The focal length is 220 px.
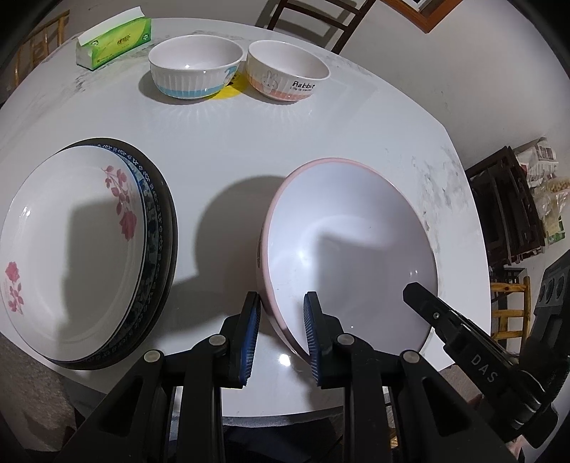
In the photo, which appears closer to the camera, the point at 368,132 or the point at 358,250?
the point at 358,250

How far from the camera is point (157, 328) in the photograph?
5.58 inches

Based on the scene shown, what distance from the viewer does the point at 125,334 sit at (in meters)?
0.111

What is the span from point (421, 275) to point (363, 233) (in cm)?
6.6

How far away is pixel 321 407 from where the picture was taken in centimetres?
16.8

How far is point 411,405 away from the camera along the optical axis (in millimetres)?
44

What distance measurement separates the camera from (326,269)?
191 mm

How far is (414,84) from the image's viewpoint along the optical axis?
0.880 metres

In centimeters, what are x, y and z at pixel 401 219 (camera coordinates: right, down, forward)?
(10.3, -2.0, 17.2)

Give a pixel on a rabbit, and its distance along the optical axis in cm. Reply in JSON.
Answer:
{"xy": [272, 79], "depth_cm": 20.4}

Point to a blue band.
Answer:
(188,93)

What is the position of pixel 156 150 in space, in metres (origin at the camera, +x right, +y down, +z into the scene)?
(-0.129, -0.093, 0.181)

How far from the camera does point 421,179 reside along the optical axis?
336 mm

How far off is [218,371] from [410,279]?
0.167m

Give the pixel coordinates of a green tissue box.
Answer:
(114, 41)

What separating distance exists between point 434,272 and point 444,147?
0.549 meters

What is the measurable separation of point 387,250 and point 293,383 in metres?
0.147

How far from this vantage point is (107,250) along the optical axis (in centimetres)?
13.3

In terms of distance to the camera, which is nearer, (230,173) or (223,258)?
(223,258)

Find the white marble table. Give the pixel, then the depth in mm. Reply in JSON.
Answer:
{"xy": [249, 142], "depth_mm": 221}
